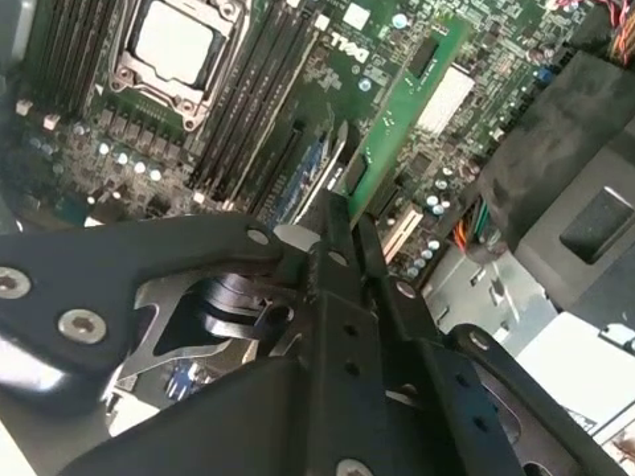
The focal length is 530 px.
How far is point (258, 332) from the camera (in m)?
0.12
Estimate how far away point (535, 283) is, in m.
0.28
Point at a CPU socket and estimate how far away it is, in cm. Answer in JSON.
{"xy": [184, 28], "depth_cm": 33.1}
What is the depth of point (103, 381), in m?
0.07
